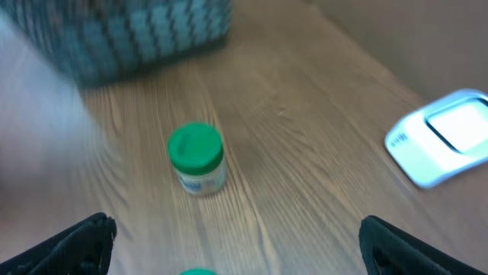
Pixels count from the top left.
In the frame, is the grey bin located at (104, 39) right or left of the jaws?

left

In this photo, is the green cap located at (195, 148) on the left or the right side of the gripper?

left

On the screen, to get to the grey bin located at (104, 39), which vertical direction does the green cap located at (195, 148) need to take?

up

